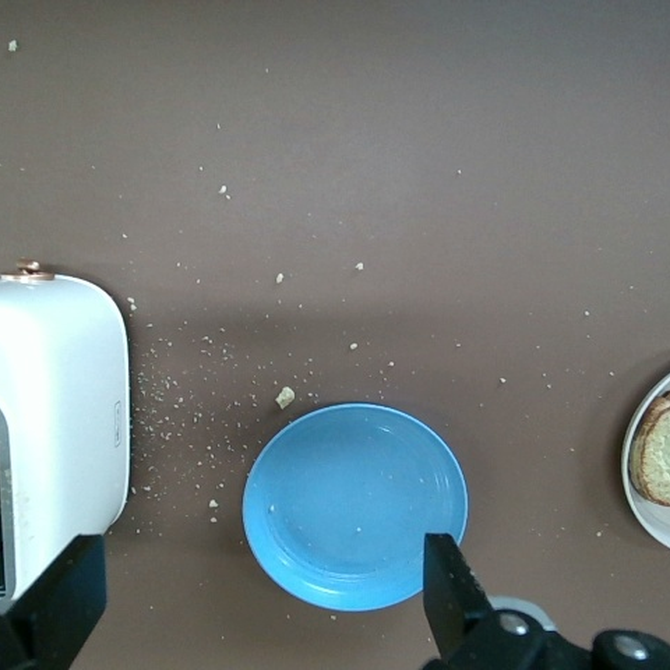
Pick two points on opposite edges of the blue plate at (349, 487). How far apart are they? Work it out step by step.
Actual span ≈ 19.6 cm
Edges: (286, 590), (419, 423)
Span in the image = √((419 − 286)² + (590 − 423)²) = 213 px
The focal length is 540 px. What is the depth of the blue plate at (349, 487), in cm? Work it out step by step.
Distance = focal length × actual span / span in the image = 540 × 19.6 / 213 = 49.7 cm
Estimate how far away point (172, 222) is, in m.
0.45
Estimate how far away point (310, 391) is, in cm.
48.2
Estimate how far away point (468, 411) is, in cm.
48.6
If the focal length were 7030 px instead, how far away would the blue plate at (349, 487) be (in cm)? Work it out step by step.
Distance = focal length × actual span / span in the image = 7030 × 19.6 / 213 = 646.9 cm
